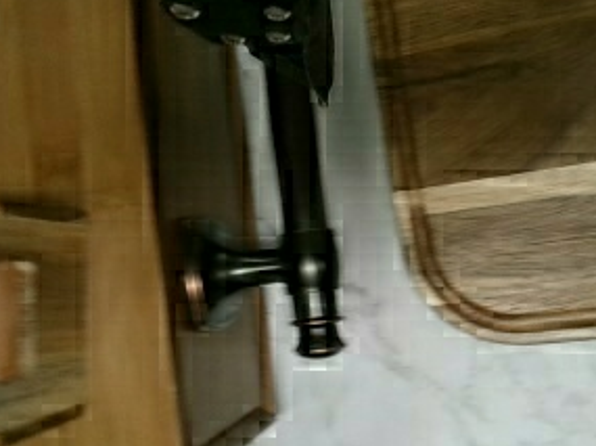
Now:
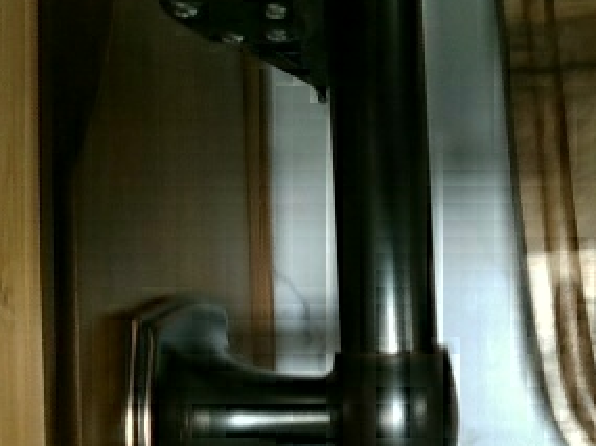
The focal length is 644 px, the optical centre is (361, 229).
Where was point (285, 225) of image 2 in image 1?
[257, 188]
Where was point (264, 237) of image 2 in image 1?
[245, 195]
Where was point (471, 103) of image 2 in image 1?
[360, 109]
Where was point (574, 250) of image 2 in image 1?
[419, 188]
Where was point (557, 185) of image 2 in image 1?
[407, 152]
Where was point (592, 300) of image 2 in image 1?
[430, 215]
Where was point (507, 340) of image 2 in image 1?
[389, 244]
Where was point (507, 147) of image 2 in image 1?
[382, 133]
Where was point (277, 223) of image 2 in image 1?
[252, 187]
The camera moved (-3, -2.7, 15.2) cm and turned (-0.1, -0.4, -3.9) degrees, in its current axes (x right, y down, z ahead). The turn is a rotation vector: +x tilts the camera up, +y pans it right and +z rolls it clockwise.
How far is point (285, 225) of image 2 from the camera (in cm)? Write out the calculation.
Match in image 1: (257, 188)
Lens distortion: small
Without the rotation = (257, 188) rotated by (0.1, 0.4, 3.9) degrees = (265, 180)
Disparity in y = 180 − 225 = -45 px
Pixels from centre = 180 − 229 = -49 px
Depth = (focal length × move down − pixels from centre × move ahead) ÷ disparity = (644 × (-2.7) − (-49) × 15.2) ÷ (-45) = (-1738.8 − (-744.8)) ÷ (-45) = -994 ÷ (-45) = 22.1 cm
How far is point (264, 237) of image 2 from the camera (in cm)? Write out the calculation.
Match in image 1: (245, 195)
Lens distortion: small
Without the rotation = (245, 195) rotated by (0.1, 0.4, 3.9) degrees = (252, 186)
Disparity in y = 186 − 237 = -51 px
Pixels from centre = 186 − 229 = -43 px
Depth = (focal length × move down − pixels from centre × move ahead) ÷ disparity = (644 × (-2.7) − (-43) × 15.2) ÷ (-51) = (-1738.8 − (-653.6)) ÷ (-51) = -1085.2 ÷ (-51) = 21.3 cm
